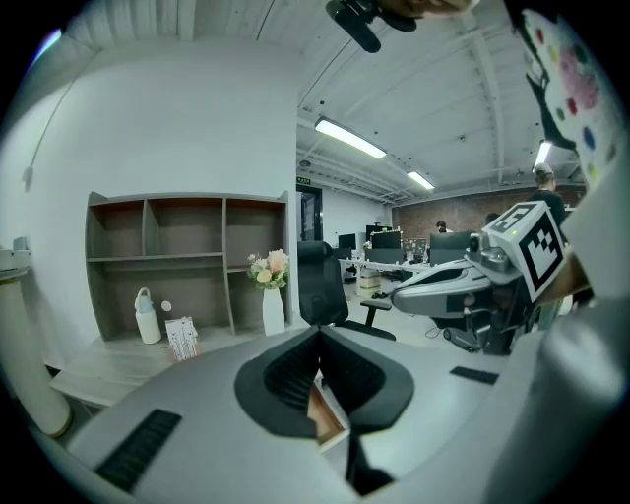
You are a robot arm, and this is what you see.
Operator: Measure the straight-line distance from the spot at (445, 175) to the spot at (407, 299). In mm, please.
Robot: My estimate is 4612 mm.
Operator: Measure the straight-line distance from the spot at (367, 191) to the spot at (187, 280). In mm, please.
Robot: My estimate is 4645 mm.
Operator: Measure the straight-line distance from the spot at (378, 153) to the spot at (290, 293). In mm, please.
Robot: My estimate is 2262 mm.
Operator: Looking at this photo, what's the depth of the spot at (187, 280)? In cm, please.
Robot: Roughly 51.9 cm.
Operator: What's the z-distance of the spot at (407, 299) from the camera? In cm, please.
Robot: Estimated at 13.6 cm.
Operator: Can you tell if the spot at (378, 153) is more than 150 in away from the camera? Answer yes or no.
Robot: no
